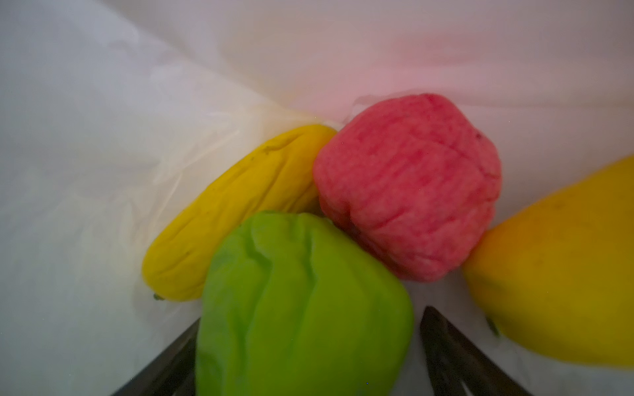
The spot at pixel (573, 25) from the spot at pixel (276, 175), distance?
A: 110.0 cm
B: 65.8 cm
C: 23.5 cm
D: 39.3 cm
C
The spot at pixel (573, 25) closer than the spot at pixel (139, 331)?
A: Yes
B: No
B
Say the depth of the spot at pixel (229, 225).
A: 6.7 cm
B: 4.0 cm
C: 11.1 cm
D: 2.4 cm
C
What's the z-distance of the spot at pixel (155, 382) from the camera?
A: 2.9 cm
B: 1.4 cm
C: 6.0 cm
C
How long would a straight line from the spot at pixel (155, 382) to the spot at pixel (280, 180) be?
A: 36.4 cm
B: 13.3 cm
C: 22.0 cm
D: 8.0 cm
D
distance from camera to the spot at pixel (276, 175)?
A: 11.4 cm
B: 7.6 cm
A
